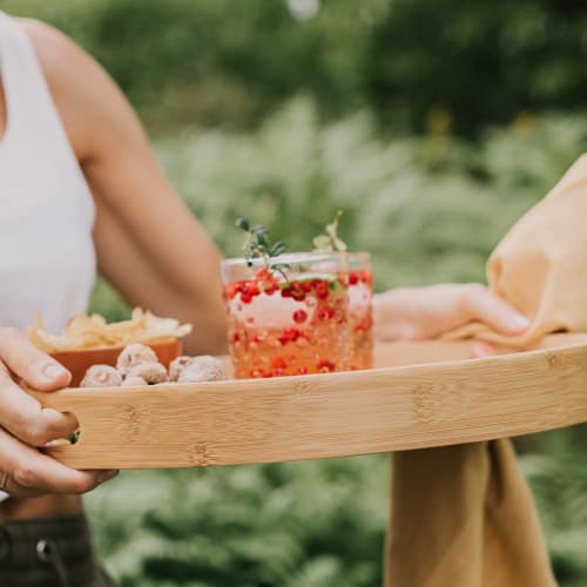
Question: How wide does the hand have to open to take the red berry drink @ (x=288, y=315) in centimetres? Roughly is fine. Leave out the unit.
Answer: 8

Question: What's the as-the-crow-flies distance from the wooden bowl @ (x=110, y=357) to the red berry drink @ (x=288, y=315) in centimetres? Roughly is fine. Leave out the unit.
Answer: 13

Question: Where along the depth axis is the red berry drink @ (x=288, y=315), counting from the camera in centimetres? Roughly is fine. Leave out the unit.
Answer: 118

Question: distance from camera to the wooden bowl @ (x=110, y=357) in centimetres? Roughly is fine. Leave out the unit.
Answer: 117

